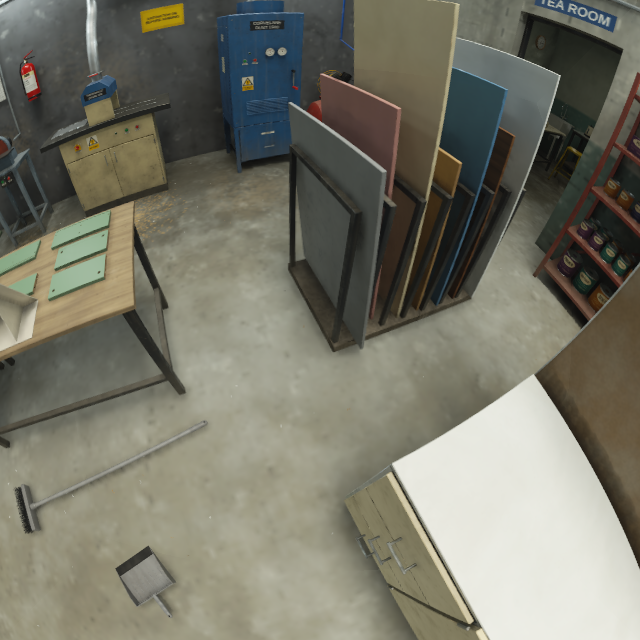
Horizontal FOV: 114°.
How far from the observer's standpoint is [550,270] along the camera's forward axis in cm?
216.1

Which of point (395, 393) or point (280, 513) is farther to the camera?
point (395, 393)

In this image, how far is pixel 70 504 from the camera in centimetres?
110.2

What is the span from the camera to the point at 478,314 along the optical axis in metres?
2.010

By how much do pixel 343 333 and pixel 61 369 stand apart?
179.5cm

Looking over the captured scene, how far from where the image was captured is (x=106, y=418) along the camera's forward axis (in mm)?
1419

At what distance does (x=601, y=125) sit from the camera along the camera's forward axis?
1496 millimetres

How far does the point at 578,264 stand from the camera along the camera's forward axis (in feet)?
6.555

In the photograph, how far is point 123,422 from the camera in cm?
142.2

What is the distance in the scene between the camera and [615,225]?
174.3 cm

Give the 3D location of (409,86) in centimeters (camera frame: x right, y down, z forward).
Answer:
(32.6, -85.0, 92.1)

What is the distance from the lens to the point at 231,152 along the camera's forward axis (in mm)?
3261

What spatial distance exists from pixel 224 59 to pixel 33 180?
2486 millimetres

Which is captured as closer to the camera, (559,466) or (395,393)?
(559,466)

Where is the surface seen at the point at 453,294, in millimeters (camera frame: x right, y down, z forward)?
(866, -166, 1956)

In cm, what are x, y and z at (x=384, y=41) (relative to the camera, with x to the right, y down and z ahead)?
(24.7, -106.7, 88.5)

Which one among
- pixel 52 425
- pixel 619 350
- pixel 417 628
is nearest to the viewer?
pixel 619 350

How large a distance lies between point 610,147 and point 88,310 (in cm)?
295.9

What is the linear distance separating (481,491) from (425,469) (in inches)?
5.80

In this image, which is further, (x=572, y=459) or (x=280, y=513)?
(x=280, y=513)

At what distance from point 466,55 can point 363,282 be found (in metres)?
1.333

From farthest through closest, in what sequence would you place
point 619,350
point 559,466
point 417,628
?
point 417,628 > point 559,466 > point 619,350

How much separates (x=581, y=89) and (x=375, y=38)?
5.966 metres
